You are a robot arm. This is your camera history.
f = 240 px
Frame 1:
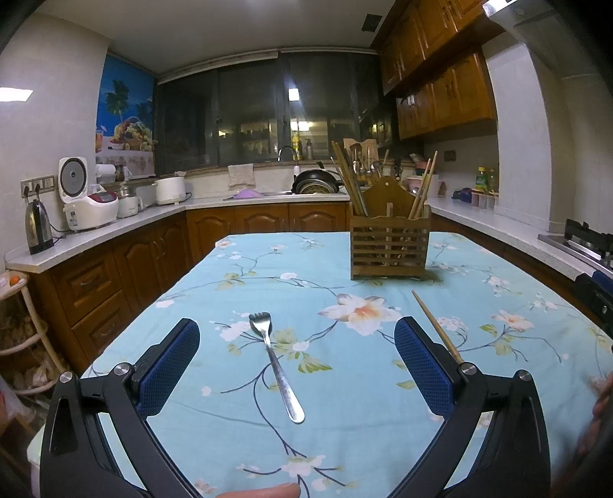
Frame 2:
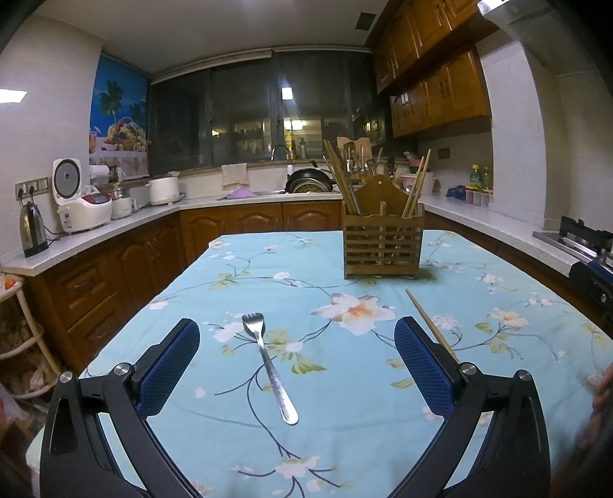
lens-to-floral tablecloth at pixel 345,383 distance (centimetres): 19.5
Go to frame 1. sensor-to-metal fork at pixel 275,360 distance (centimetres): 23.1
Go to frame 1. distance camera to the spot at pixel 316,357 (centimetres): 23.3
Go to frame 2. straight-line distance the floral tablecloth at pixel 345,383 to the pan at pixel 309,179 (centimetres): 140.0
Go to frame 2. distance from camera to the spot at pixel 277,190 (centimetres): 187.0
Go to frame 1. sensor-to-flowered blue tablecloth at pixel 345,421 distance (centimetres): 15.3
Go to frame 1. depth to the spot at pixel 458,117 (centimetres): 89.9
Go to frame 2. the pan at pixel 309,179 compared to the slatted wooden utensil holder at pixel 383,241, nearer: slatted wooden utensil holder
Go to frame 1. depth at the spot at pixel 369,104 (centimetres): 179.0
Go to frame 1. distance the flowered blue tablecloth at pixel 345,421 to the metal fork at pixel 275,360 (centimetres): 10.2
